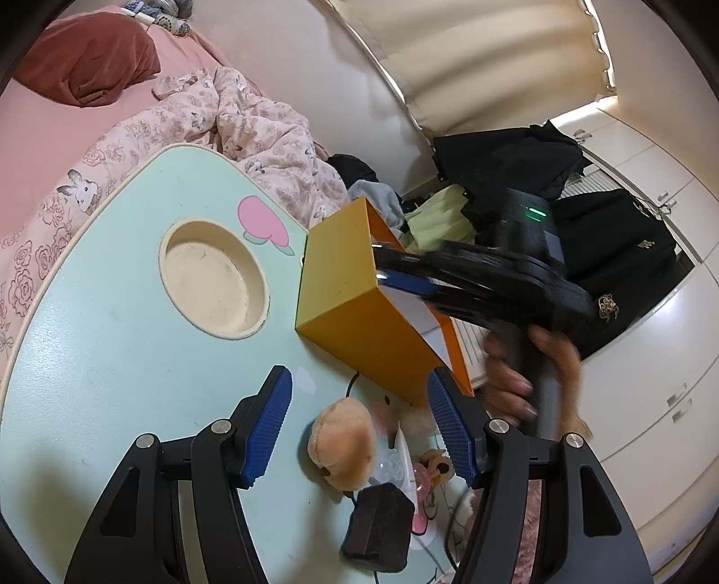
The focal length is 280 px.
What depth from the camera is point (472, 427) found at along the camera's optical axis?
0.242ft

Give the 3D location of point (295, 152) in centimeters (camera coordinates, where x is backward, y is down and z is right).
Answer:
(-57.8, -35.1, -14.6)

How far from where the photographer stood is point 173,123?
381mm

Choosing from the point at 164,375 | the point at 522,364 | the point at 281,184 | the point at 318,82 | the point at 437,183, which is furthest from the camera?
the point at 437,183

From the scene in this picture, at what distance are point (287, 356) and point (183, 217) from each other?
109mm

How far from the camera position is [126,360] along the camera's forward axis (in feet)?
0.26

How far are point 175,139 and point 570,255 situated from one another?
1.17 m

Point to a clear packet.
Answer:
(387, 466)

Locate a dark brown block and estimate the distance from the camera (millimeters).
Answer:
(379, 530), 120 millimeters

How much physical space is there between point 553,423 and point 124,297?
262 millimetres

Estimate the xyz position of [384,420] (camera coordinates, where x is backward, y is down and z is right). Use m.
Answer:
(-0.238, 0.109, 0.025)

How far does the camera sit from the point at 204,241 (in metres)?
0.16

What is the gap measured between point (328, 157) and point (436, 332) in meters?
1.27

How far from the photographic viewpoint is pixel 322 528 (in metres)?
0.12

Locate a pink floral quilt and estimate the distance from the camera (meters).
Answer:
[251,130], 0.541 meters

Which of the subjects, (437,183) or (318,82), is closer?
(318,82)

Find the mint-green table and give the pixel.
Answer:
(112, 359)

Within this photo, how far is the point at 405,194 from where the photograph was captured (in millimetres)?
1619

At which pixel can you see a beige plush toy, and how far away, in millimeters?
[343,449], 129 millimeters

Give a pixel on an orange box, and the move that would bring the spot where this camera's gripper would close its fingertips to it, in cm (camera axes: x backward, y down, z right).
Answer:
[341, 273], offset (-6.4, -5.4, -1.1)

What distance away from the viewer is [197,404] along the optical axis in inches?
3.91

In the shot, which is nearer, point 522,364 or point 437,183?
point 522,364

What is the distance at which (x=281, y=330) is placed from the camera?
0.18 metres
